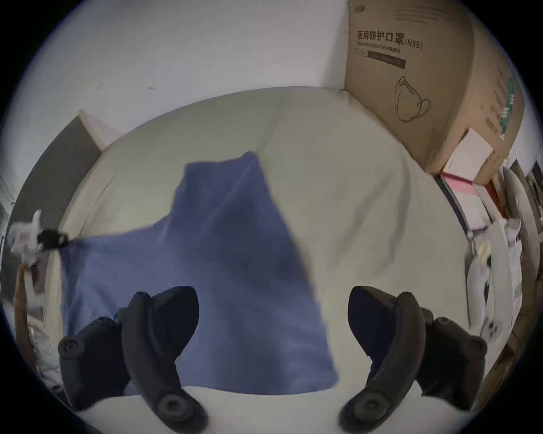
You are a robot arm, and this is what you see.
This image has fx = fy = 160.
**Question:** Need depth of the surface at (279,274) from the camera. Use a full sentence.
**Answer:** Along the camera's viewing axis, the surface at (279,274) is 17.1 centimetres out.

**Question:** Need depth of the surface at (183,130) from the camera. Use a full sentence.
**Answer:** Along the camera's viewing axis, the surface at (183,130) is 40.0 centimetres out.

**Question:** Need depth of the surface at (378,275) from the camera. Use a full sentence.
**Answer:** Along the camera's viewing axis, the surface at (378,275) is 15.7 centimetres out.

**Question:** Need depth of the surface at (242,336) from the camera. Use a full sentence.
**Answer:** Along the camera's viewing axis, the surface at (242,336) is 13.7 centimetres out.

